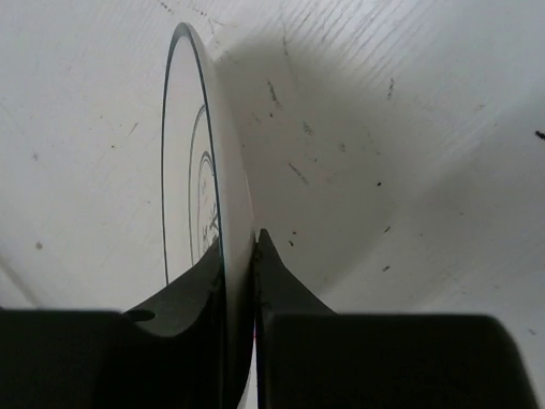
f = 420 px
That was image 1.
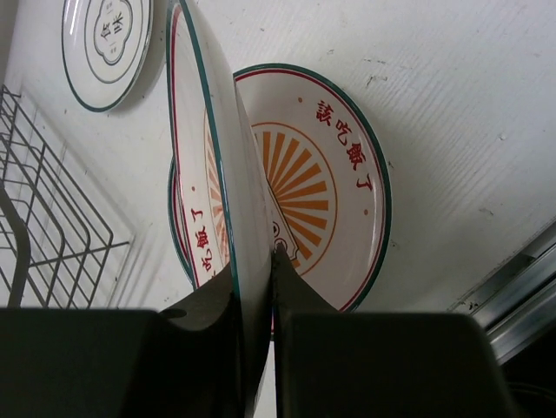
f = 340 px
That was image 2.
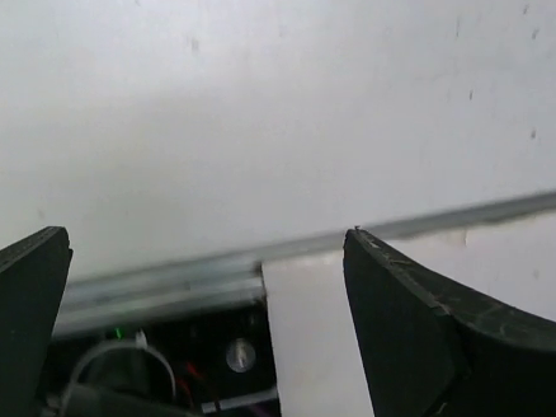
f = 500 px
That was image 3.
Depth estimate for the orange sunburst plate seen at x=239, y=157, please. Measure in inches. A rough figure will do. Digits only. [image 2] 4
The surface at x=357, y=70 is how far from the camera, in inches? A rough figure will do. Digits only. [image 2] 9
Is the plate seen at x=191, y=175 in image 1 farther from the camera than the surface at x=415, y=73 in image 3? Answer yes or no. no
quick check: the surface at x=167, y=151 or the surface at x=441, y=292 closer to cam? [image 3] surface at x=441, y=292
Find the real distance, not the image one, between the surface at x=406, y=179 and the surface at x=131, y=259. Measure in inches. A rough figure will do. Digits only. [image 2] 12
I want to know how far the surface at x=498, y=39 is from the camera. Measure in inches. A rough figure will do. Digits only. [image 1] 7
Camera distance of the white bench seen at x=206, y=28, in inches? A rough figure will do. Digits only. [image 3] 11
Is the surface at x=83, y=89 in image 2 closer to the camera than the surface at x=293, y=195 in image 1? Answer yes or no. no
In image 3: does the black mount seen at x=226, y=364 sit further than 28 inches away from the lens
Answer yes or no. no
